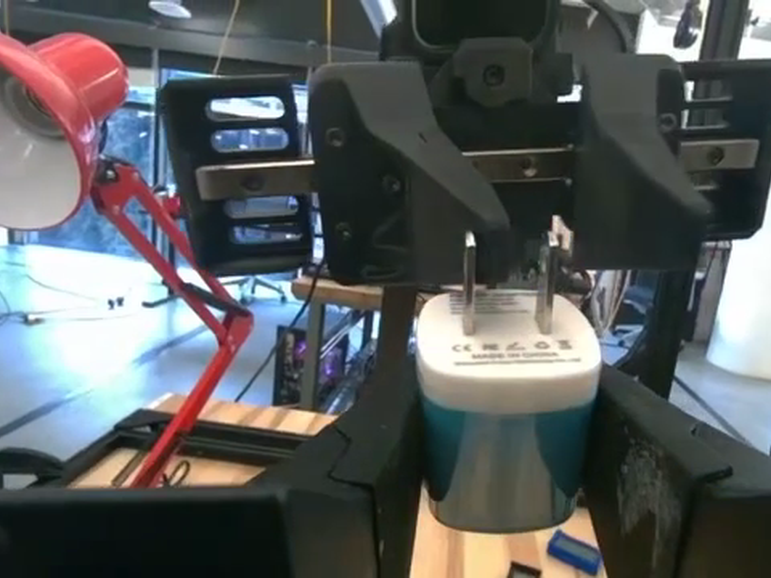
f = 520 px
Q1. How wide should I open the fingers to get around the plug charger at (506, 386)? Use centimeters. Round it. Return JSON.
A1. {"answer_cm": 3}

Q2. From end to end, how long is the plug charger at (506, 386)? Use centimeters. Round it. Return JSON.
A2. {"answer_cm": 4}

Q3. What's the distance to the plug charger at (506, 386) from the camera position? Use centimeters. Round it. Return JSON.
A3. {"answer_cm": 8}

